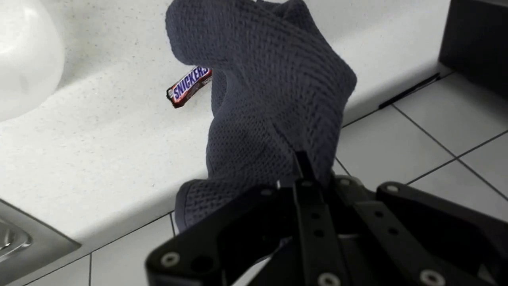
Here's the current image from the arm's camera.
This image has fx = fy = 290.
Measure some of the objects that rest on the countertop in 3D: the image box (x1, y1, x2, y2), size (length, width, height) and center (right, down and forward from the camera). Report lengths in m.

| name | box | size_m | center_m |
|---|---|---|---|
| Snickers candy bar | [167, 66, 212, 108] | [0.084, 0.027, 0.030] | [-0.107, -0.097, 0.475] |

